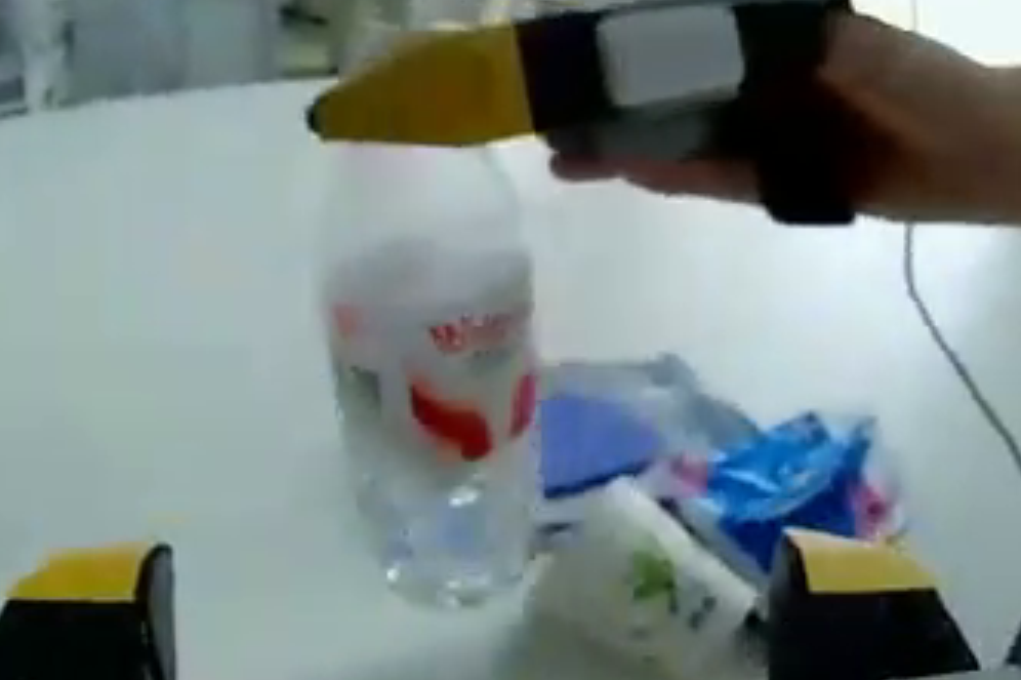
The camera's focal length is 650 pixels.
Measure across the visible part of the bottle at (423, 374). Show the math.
Real span ~ 5.4 cm
Opposite edges: (334, 380), (537, 368)
Span in the image = sqrt((537 - 334)**2 + (380 - 368)**2) = 203 px
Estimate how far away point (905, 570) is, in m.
0.084
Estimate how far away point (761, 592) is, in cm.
25.2
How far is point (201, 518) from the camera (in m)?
0.298
